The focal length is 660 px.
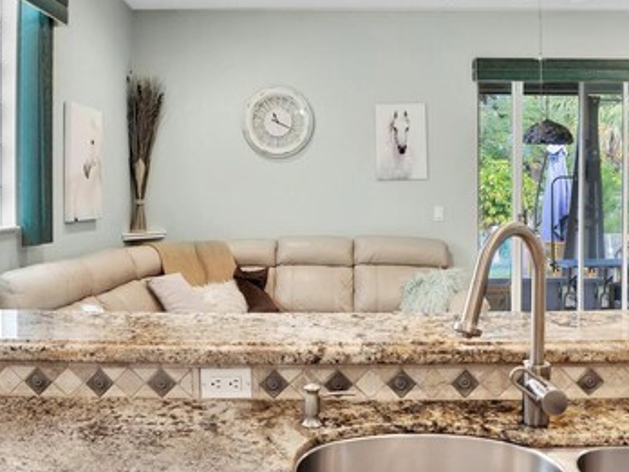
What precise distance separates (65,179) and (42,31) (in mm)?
792

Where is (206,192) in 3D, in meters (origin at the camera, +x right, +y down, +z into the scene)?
(-0.82, -0.34, 5.03)

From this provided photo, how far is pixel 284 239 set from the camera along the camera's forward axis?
4.89 meters

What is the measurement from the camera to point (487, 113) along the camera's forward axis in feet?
16.7

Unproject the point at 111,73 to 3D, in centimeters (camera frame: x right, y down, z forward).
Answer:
(-137, -110, 438)

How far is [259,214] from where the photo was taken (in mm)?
5048

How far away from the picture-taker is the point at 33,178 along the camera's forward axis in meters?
3.15

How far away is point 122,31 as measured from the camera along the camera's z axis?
15.2 ft

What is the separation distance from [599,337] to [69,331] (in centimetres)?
116

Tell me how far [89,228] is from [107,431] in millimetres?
2986

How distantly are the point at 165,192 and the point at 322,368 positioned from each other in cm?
386

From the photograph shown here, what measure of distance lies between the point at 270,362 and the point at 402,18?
4.15m

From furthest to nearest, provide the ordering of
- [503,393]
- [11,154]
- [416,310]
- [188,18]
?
1. [188,18]
2. [416,310]
3. [11,154]
4. [503,393]

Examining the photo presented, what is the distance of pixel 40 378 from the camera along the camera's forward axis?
1403 millimetres

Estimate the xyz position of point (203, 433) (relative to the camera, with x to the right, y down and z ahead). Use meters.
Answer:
(-0.20, 0.35, 1.22)

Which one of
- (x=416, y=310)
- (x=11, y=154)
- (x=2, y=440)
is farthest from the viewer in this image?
(x=416, y=310)

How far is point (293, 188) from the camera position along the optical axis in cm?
503

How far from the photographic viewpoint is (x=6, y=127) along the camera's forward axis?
3.12 metres

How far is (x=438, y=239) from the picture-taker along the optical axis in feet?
16.5

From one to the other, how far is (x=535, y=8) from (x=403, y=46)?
3.36 feet

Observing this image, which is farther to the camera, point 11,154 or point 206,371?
point 11,154

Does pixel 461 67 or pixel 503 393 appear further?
pixel 461 67

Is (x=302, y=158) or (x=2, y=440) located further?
(x=302, y=158)
